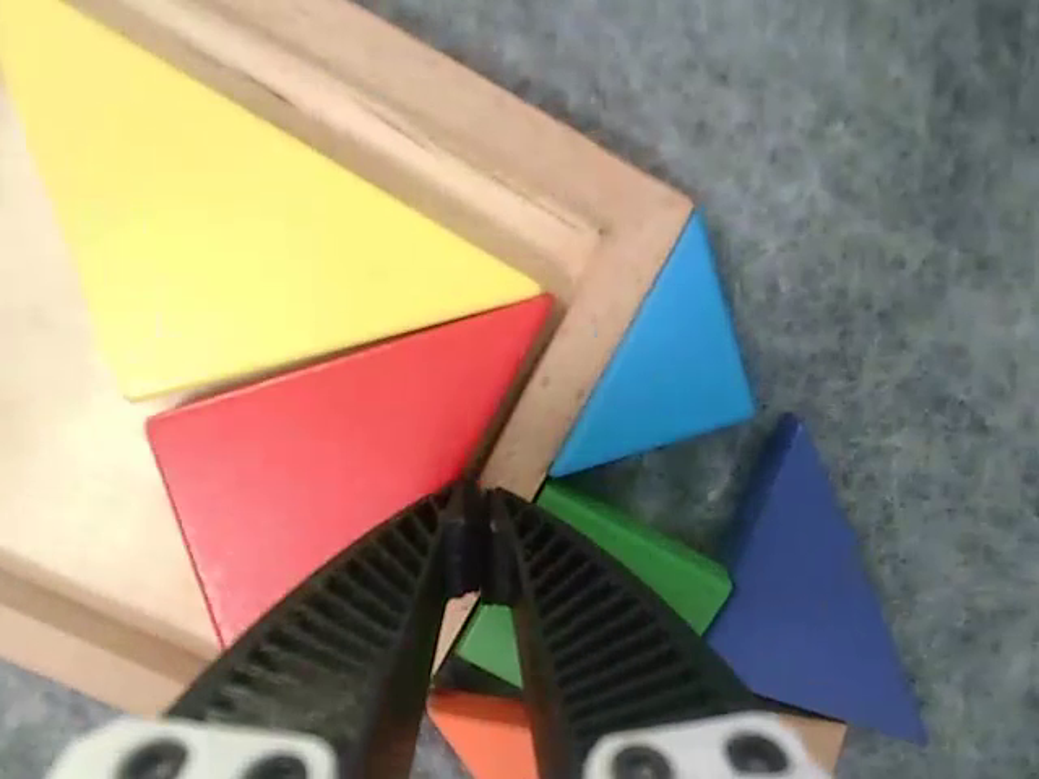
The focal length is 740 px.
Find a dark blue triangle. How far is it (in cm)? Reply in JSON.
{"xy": [804, 585], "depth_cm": 12.8}
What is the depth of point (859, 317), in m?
0.13
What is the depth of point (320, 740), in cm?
7.5
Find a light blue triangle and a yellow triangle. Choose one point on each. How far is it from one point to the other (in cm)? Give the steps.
Light blue triangle: pixel (666, 365), depth ≈ 11.9 cm
Yellow triangle: pixel (245, 228), depth ≈ 11.6 cm
Difference across the image ≈ 7.0 cm
Depth difference = 11.9 - 11.6 = 0.3 cm
Distance = √(difference across the image² + depth difference²) = √(7.0² + 0.3²) = 7.0 cm
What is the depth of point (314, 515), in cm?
12.3
